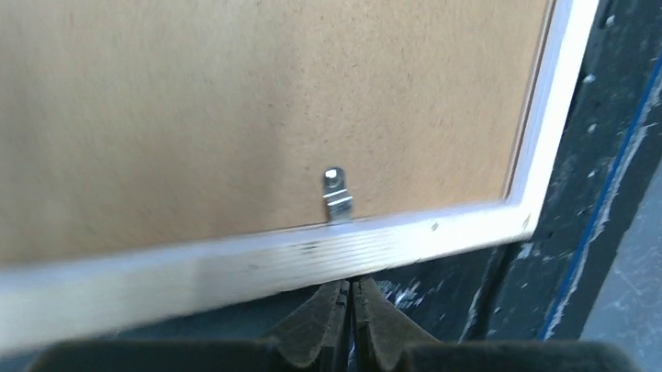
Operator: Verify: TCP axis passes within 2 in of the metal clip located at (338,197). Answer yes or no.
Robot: Yes.
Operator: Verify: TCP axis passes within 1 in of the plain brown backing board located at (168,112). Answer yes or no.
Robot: No.
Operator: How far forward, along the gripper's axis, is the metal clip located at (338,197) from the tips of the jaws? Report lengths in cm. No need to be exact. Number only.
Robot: 1
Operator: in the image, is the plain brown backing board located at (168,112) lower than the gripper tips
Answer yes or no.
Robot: No.
